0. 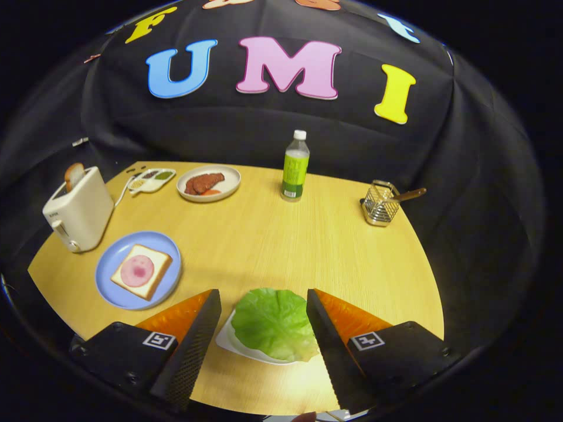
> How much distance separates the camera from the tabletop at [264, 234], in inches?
Approx. 16.3 inches
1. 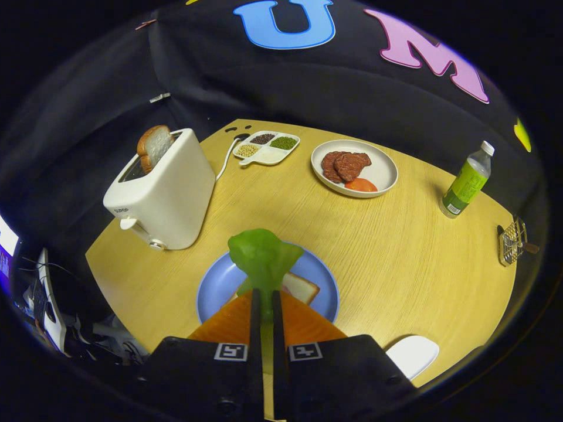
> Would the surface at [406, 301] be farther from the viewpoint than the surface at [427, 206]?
No
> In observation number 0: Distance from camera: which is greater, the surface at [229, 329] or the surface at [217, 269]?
The surface at [217, 269]
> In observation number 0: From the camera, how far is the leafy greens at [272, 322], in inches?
Approx. 9.0 inches
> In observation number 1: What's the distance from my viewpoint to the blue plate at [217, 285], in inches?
Approx. 10.3 inches
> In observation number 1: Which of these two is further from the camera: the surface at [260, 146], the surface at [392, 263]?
The surface at [260, 146]
